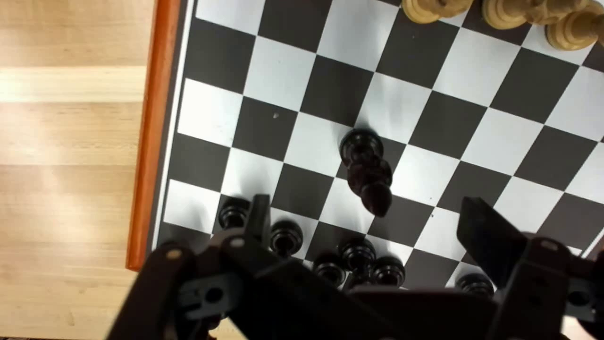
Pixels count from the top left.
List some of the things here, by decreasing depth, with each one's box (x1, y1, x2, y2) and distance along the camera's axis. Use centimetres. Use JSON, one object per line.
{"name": "black chess piece", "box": [370, 256, 406, 288], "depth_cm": 27.3}
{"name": "black chess piece", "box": [340, 238, 376, 290], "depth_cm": 26.6}
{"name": "black chess piece", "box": [218, 198, 251, 230], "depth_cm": 26.0}
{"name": "chess board", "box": [146, 0, 604, 289], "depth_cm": 23.4}
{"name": "light wooden chess piece", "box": [546, 0, 604, 51], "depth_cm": 19.2}
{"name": "black chess piece", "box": [339, 129, 393, 217], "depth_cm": 18.7}

